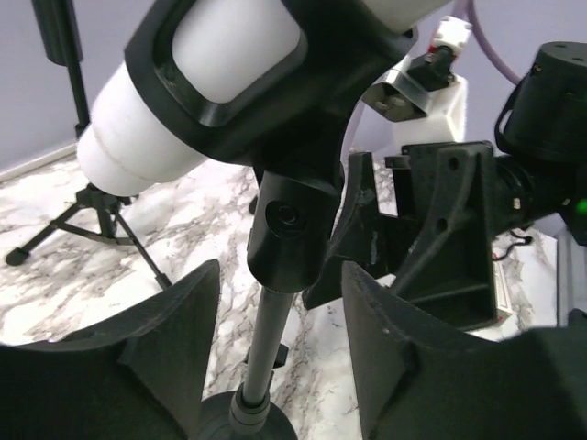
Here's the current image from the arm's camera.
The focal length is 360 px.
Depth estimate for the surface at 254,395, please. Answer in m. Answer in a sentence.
The camera is separated from the surface at 254,395 by 0.185 meters.
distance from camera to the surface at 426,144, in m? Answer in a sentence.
The camera is separated from the surface at 426,144 by 0.230 meters.
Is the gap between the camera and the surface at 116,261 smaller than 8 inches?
No.
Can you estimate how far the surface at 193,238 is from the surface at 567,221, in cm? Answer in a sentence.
The distance of the surface at 567,221 from the surface at 193,238 is about 38.9 centimeters.
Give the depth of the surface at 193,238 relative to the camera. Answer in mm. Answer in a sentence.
Along the camera's viewing axis, the surface at 193,238 is 463 millimeters out.
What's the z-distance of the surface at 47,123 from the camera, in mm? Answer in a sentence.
The distance from the camera to the surface at 47,123 is 518 millimeters.
